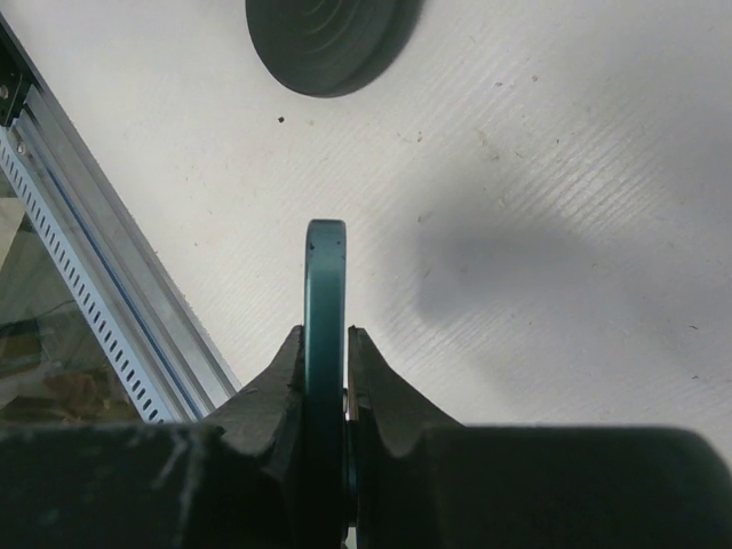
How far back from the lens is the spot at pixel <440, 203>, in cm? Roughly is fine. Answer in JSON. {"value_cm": 27}
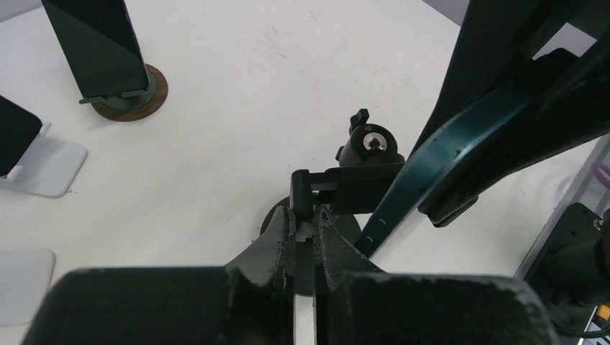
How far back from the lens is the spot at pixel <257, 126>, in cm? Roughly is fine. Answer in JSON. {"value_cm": 40}
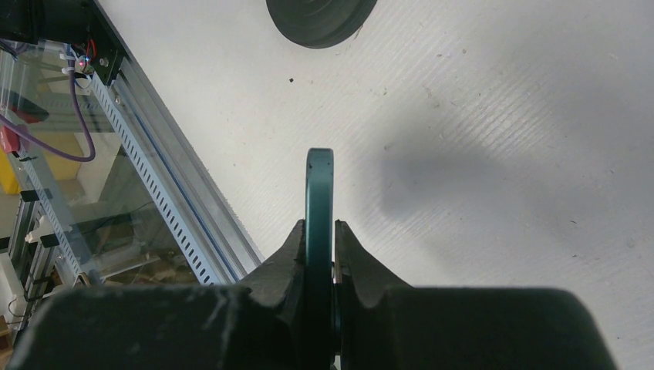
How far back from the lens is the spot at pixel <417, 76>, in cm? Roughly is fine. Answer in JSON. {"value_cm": 25}
